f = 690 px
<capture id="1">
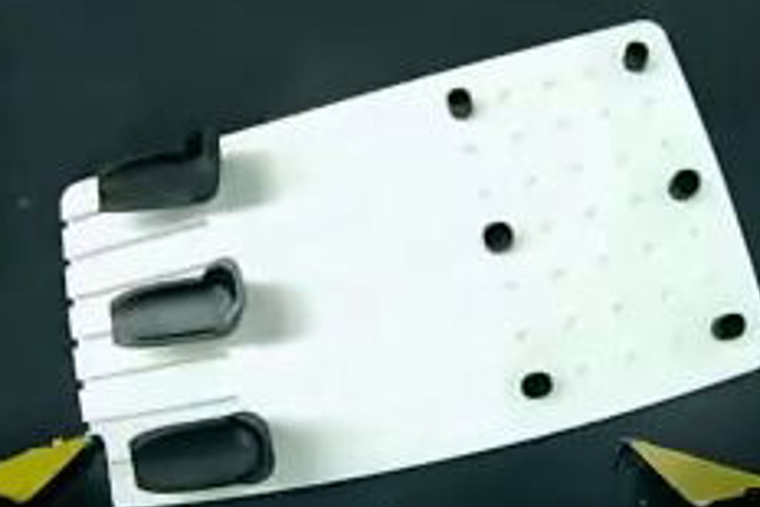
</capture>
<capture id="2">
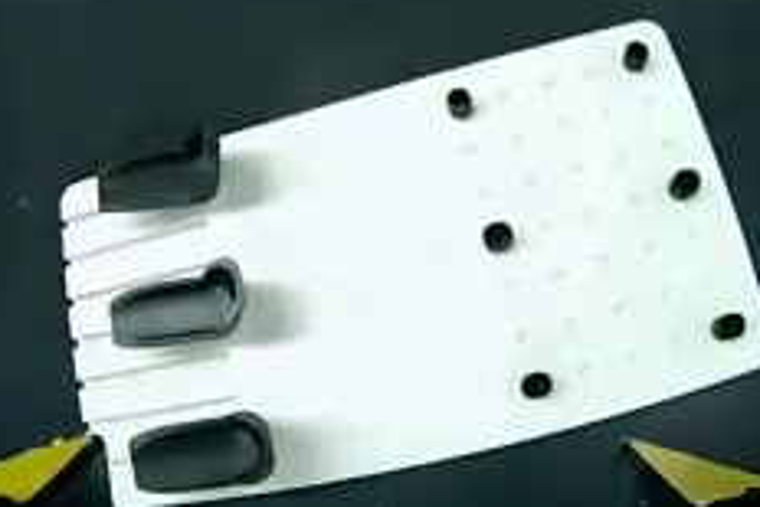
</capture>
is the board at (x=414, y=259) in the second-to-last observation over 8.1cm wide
yes
